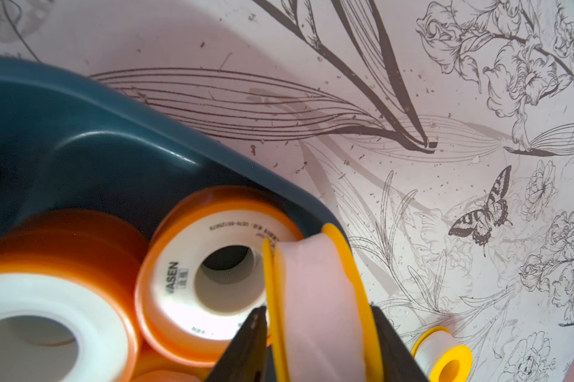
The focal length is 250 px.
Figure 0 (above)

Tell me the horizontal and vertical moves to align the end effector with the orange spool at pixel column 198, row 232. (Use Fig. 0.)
2in left and 1in up, then it's aligned.
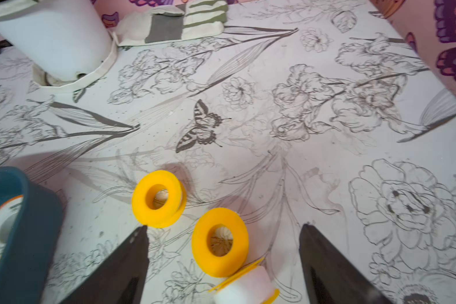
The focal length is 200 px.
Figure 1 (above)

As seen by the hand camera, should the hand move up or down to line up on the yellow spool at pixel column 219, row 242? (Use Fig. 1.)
Looks like down.
